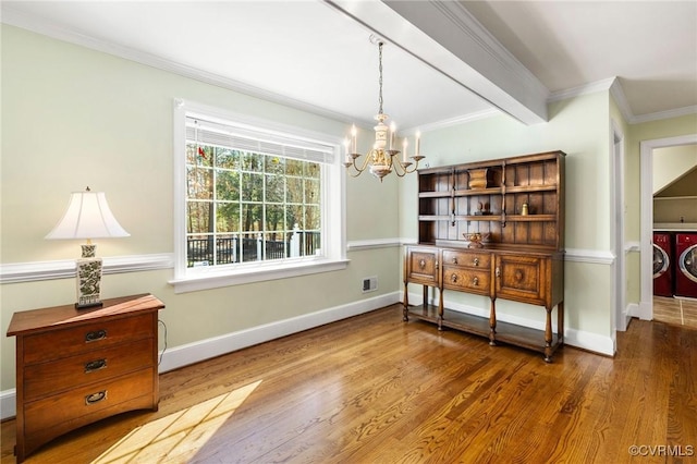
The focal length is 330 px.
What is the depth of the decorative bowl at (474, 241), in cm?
348.9
